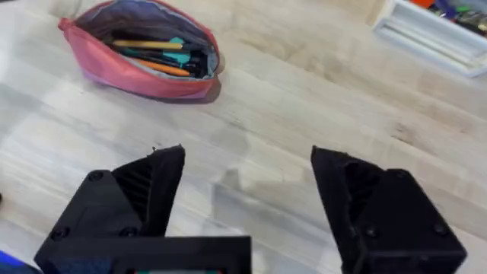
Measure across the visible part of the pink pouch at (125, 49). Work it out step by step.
Real size: about 20.8 cm
Opposite edges: (72, 49), (218, 49)
Size in pixels = 218 - 72 = 146 px
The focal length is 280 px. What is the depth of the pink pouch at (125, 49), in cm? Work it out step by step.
Depth = focal length * real size / size in pixels = 280 * 20.8 / 146 = 39.9 cm
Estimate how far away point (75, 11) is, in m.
0.476
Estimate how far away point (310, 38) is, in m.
0.474
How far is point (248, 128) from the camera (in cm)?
44.7
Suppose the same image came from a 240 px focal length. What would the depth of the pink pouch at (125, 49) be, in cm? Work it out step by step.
Depth = focal length * real size / size in pixels = 240 * 20.8 / 146 = 34.2 cm
